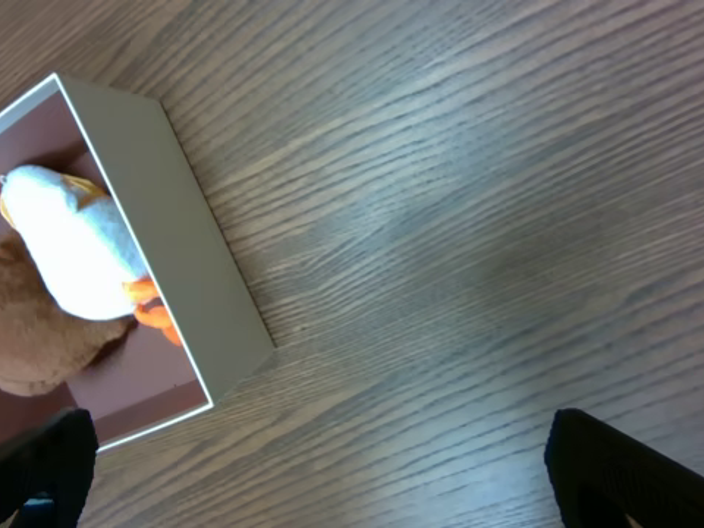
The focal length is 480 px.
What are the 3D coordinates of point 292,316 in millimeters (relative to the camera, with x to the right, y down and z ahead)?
(-41, 35, 322)

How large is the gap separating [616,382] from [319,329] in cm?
17.9

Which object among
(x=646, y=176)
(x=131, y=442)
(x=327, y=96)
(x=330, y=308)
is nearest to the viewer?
(x=646, y=176)

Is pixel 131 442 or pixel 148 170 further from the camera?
pixel 131 442

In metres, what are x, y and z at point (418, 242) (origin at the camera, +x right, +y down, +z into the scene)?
(0.040, -0.013, 0.296)

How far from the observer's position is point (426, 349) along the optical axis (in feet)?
1.002

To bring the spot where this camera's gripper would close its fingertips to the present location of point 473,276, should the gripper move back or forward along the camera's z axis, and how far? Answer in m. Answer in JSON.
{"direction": "forward", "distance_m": 0.198}

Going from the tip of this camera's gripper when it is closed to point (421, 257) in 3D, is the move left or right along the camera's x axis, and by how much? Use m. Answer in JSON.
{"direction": "right", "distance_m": 0.050}

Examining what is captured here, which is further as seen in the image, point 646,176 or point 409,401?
point 409,401

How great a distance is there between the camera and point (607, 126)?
0.265 m

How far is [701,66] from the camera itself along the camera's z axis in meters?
0.253

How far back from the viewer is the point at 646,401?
28.3 cm

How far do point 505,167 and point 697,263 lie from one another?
0.111 metres

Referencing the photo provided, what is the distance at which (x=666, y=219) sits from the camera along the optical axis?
10.49 inches

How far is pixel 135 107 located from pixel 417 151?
0.579 feet

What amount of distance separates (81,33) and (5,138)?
0.109 meters

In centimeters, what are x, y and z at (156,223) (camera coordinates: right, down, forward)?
(-11.0, -2.3, 25.9)

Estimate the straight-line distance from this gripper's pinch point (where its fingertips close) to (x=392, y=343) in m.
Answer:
0.219

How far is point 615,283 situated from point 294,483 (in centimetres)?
24.8

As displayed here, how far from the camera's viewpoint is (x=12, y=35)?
33.7 centimetres

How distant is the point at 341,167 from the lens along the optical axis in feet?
0.983

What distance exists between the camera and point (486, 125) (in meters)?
0.278

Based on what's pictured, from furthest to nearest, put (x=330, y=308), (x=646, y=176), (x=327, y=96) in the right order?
(x=330, y=308)
(x=327, y=96)
(x=646, y=176)

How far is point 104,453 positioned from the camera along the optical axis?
0.379 meters

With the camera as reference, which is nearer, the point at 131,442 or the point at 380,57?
the point at 380,57

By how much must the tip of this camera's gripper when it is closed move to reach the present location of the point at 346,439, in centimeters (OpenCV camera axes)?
(0.4, 8.5, 23.2)

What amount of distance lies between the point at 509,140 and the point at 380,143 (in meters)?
0.074
